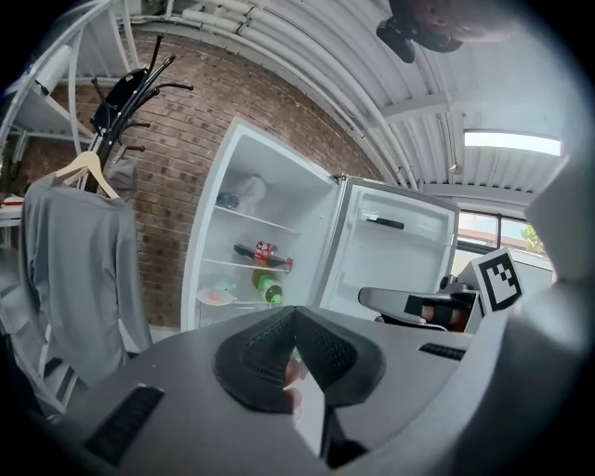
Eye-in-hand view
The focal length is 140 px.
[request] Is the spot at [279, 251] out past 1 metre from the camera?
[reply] nope
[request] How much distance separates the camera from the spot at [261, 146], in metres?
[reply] It's roughly 0.393 metres from the lens.
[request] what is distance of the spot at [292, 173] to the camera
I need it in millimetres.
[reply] Approximately 536 millimetres.
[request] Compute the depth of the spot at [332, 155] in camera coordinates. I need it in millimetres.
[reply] 1274 millimetres, roughly.
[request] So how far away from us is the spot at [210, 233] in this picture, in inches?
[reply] I'd estimate 27.7 inches.
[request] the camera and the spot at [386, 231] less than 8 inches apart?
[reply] nope
